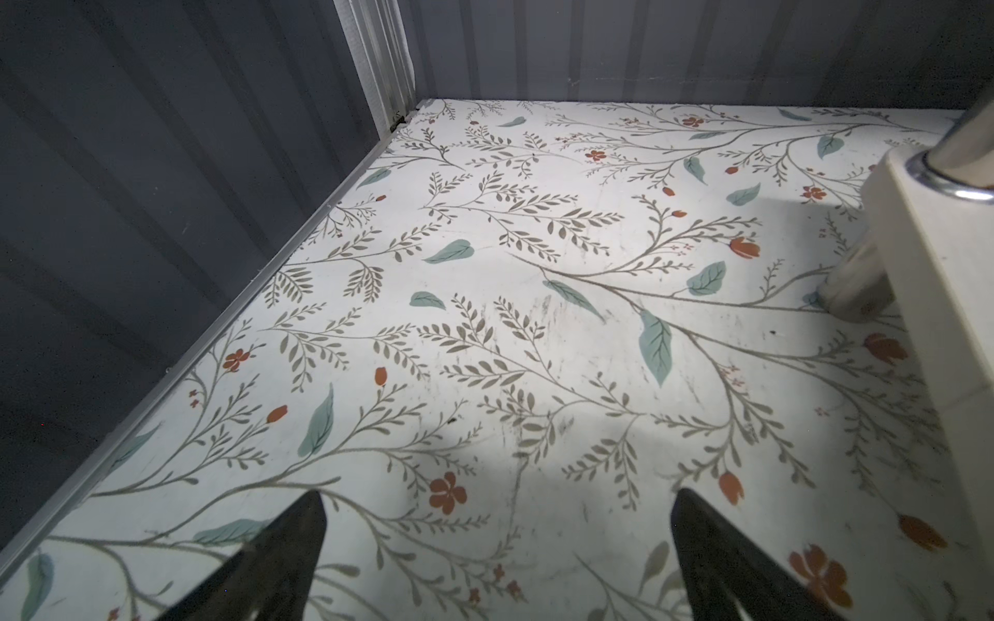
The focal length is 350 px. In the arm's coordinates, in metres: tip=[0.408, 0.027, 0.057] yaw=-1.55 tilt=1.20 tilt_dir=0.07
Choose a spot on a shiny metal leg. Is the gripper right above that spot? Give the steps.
Shiny metal leg: at (854, 292)
Spot straight below the gripper: (507, 545)
Error right in the image ≈ 0.163 m
Error up in the image ≈ 0.086 m
Image right, in the arm's axes = (cos(yaw), sin(yaw)) = (cos(-1.55), sin(-1.55)) = (0.021, -1.000)
Image up, in the arm's axes = (-sin(yaw), cos(yaw)) = (1.000, 0.021)
Move = error right × image right + error up × image up = 0.163 × (0.021, -1.000) + 0.086 × (1.000, 0.021) = (0.089, -0.161) m
Goal = tip + move = (0.408, 0.027) + (0.089, -0.161) = (0.497, -0.134) m
Length of the move = √(0.089² + (-0.161)²) = 0.184 m
Lined up (within 0.02 m)? 0.184 ≥ 0.02, so no
